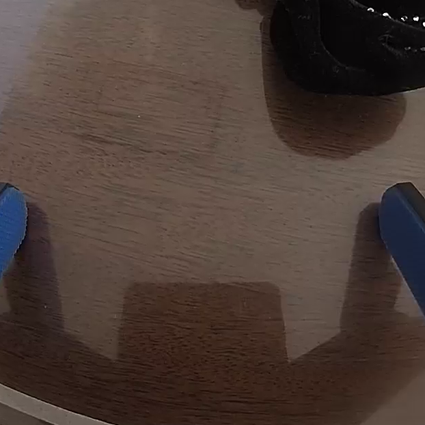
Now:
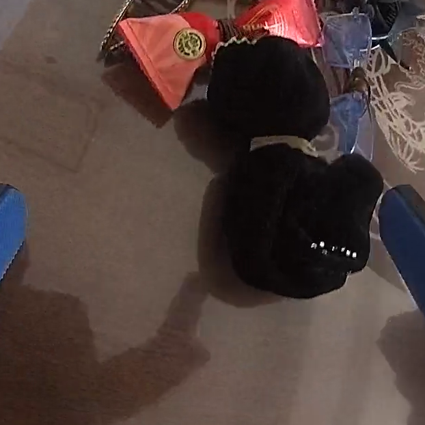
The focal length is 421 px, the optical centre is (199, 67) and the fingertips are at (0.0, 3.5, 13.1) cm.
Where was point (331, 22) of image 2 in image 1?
out of view
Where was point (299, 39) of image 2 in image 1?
out of view
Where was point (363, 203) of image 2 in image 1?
out of view
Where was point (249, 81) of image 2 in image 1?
out of view
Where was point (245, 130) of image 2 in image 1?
out of view
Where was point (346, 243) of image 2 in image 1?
[418, 11]
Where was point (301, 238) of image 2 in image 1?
[351, 7]
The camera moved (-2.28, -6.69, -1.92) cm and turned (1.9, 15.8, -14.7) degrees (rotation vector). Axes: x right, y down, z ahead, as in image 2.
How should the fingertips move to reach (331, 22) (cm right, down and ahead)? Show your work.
Same point in image 1: out of view, so can't triangulate
Depth by eye ≈ 25.6 cm
Right of the camera ≈ 8.3 cm
Down from the camera ≈ -2.9 cm
From the fingertips = (right, down, depth) - fingertips = (8.3, -2.9, 25.6) - (0.0, 3.5, 13.1) = (8.3, -6.4, 12.5) cm
Is that point where the fingertips would close? no
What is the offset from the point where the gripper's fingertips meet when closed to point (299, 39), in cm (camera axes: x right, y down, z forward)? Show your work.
Same point in image 1: out of view, so can't triangulate
Depth by eye ≈ 21.8 cm
Right of the camera = (x - centre x) * depth / focal length = (299 - 199) * 21.8 / 421 = 5.2 cm
Down from the camera = (y - centre y) * depth / focal length = (39 - 67) * 21.8 / 421 = -1.4 cm
From the fingertips = (right, down, depth) - fingertips = (5.2, -1.4, 21.8) - (0.0, 3.5, 13.1) = (5.2, -4.9, 8.7) cm
Is that point where the fingertips would close? no
